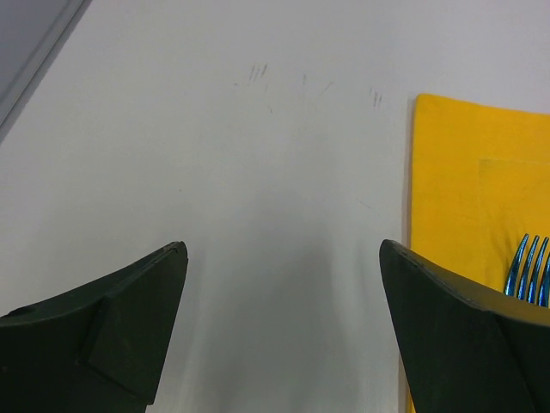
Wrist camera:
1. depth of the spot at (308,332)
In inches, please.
The camera is 7.0 inches from the spot at (308,332).
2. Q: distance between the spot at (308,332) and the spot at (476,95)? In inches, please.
Somewhere around 8.5 inches.
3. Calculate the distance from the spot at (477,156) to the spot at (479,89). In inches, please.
It comes to 2.6 inches.
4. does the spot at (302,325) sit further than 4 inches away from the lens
yep
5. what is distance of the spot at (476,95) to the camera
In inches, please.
It's roughly 9.9 inches from the lens.
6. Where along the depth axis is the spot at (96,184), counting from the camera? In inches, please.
It's roughly 8.6 inches from the lens.
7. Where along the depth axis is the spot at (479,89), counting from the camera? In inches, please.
The camera is 10.1 inches from the spot at (479,89).
